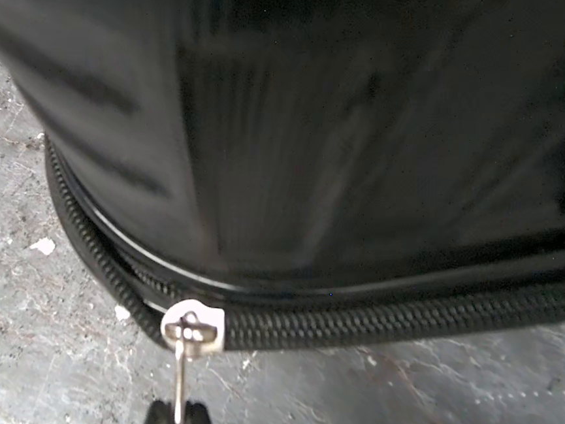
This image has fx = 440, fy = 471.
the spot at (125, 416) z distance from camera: 7 in.
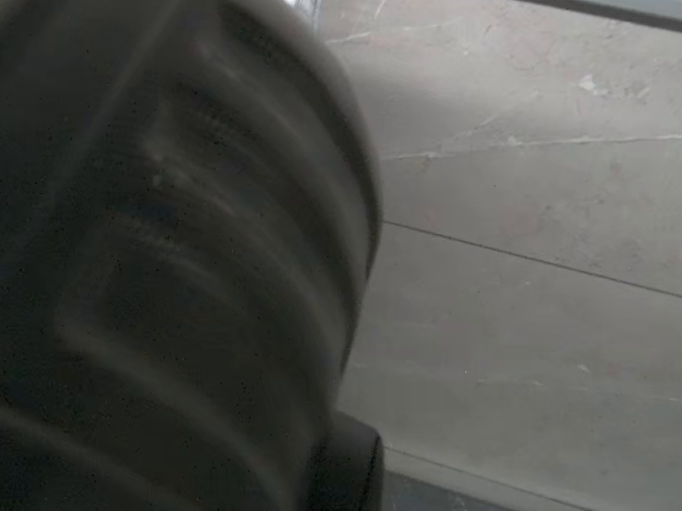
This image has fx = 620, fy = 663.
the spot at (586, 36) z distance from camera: 14 in.
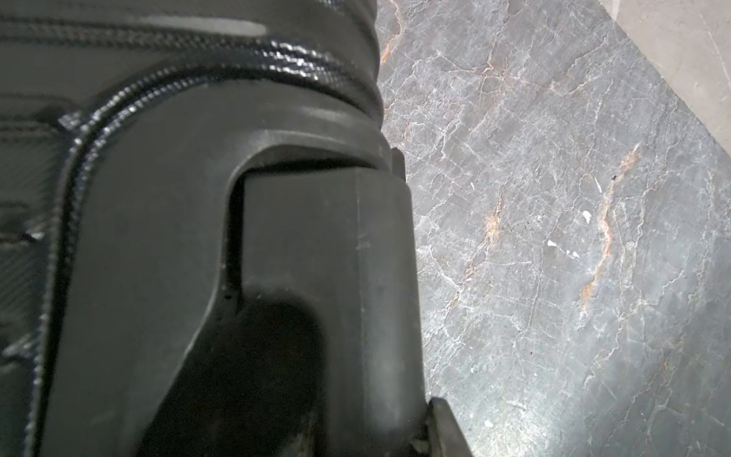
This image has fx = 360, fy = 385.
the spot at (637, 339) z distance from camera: 12 in.
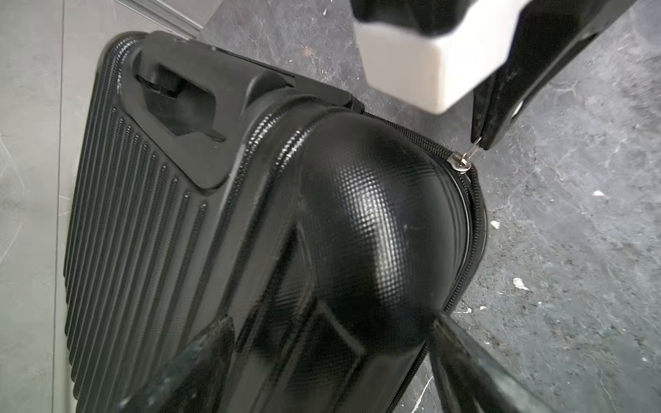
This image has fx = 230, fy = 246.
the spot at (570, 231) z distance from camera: 8 in.
